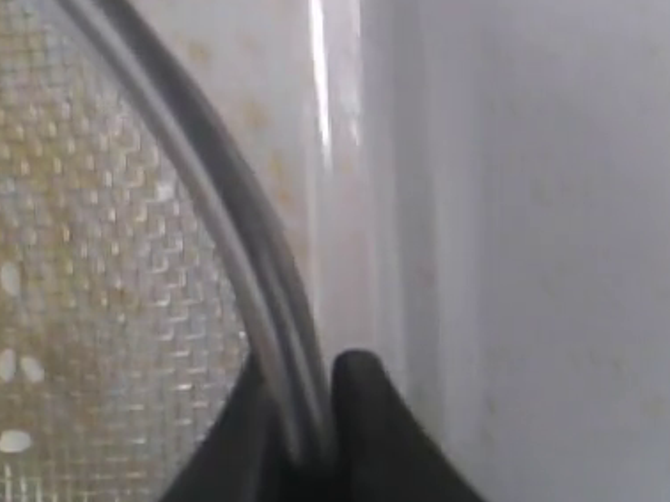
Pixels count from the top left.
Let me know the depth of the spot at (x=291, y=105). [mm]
191
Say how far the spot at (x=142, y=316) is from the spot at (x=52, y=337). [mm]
17
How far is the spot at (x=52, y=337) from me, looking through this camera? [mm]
150
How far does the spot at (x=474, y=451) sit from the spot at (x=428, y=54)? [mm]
87
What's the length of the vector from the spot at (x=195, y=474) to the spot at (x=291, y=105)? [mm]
113
